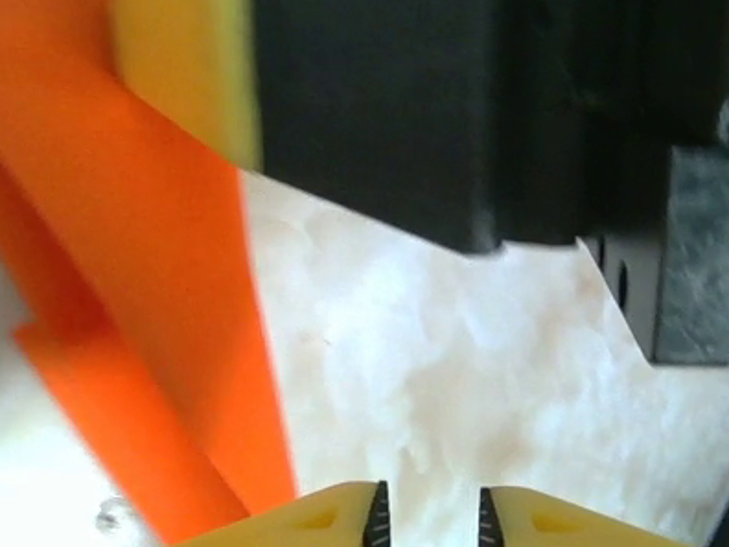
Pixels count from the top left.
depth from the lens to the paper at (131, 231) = 128 mm
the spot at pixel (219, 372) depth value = 142 mm
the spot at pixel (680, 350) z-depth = 76 mm
